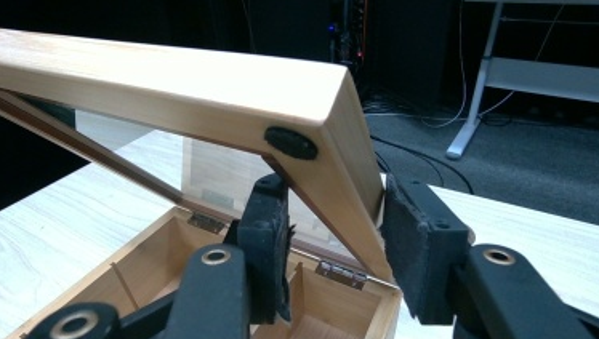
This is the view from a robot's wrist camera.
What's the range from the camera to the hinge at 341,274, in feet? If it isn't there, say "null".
0.9 feet
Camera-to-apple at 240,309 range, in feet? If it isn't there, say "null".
null
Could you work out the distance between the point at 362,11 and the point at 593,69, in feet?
3.7 feet
